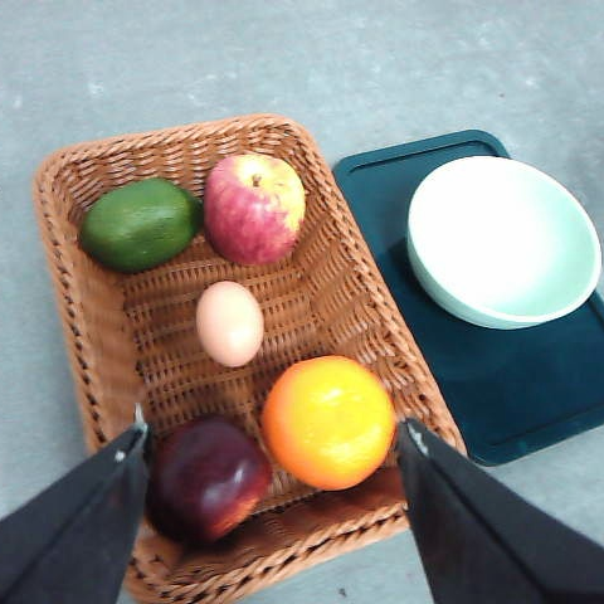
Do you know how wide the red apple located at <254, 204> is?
My estimate is 6.7 centimeters.
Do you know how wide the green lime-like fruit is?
My estimate is 5.5 centimeters.
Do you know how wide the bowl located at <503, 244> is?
My estimate is 14.2 centimeters.
